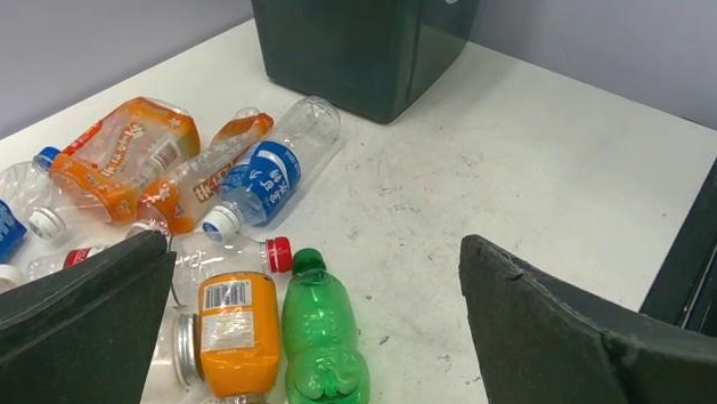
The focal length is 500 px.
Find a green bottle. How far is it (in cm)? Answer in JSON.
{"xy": [326, 374], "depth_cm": 34.2}
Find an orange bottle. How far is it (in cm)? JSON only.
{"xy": [239, 295], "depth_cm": 37.6}
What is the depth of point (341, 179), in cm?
56.9
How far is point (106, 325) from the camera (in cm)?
10.6
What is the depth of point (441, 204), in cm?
53.8
